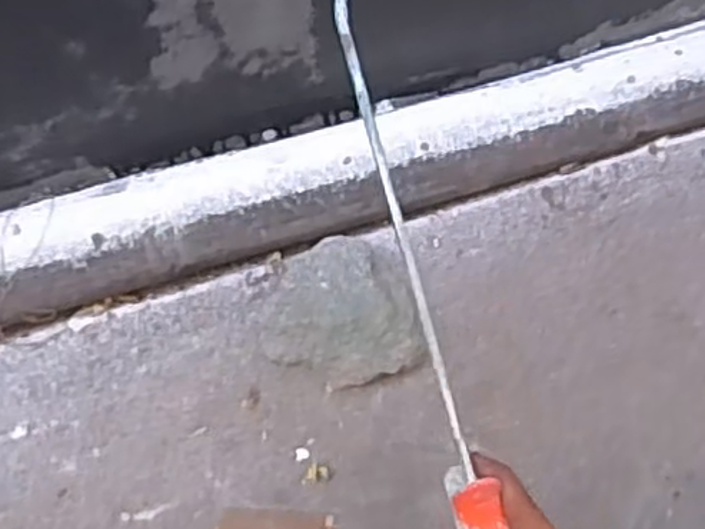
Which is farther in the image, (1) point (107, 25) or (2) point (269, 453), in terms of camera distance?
(2) point (269, 453)

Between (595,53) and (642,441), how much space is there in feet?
1.187

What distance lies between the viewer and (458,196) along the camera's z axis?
80.7 centimetres

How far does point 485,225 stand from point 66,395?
38.0cm

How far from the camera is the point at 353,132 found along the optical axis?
2.598 ft

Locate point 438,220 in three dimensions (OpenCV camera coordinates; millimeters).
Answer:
(78, -40, 836)

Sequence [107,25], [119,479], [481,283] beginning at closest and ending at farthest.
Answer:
[107,25] → [119,479] → [481,283]

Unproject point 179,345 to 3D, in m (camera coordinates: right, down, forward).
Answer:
(-0.142, 0.067, 0.787)

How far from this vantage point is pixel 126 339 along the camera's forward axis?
31.12 inches

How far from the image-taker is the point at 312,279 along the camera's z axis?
0.766 m

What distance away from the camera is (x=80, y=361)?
782mm

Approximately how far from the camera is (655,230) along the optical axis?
823 millimetres

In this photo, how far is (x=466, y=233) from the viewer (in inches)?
32.57

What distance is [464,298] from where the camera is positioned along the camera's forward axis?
795 mm

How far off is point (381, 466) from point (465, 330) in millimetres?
137

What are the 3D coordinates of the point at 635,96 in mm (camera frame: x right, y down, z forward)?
(254, -151, 814)

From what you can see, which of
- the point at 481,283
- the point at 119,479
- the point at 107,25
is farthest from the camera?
the point at 481,283

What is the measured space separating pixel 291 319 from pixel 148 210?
14.2 cm

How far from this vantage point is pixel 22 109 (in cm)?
70.0

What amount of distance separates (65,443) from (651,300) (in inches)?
19.53

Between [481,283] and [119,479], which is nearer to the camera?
[119,479]

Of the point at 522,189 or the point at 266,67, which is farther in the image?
the point at 522,189

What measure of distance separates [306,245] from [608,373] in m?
0.282
